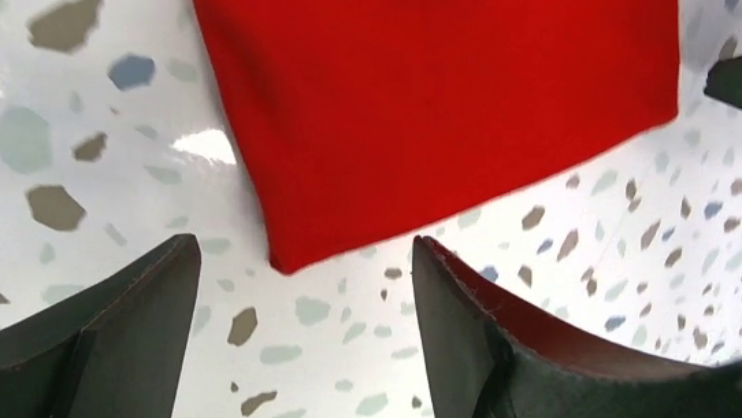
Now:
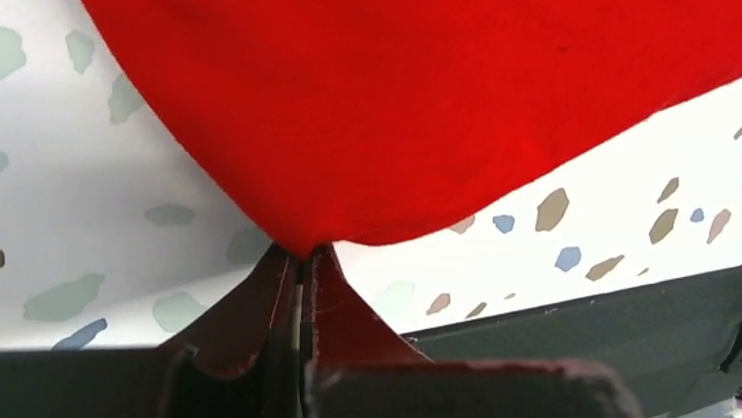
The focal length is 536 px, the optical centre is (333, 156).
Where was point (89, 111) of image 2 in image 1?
[337, 337]
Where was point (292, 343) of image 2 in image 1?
on the gripper
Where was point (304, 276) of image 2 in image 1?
on the gripper
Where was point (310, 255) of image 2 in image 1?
on the gripper
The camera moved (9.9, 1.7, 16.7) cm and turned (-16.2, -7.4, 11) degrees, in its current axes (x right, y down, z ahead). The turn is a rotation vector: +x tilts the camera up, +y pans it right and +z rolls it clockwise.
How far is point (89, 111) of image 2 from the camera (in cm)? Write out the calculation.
Match in image 1: (337, 337)
Lens distortion: small
Without the rotation = (337, 337) rotated by (16.2, 7.4, -11) degrees = (424, 171)
Shift in x = 424 - 89 = 335 px
Pixels from centre = 424 - 333 = 91 px
Depth = (focal length * move right - pixels from centre * move ahead) / shift = (536 * 9.9 - 91 * 16.7) / 335 = (5306.4 - 1519.7) / 335 = 3786.7 / 335 = 11.3 cm
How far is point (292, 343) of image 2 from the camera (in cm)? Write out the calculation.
Match in image 1: it moves with the camera, so can't triangulate
Estimated depth ~ 8.4 cm
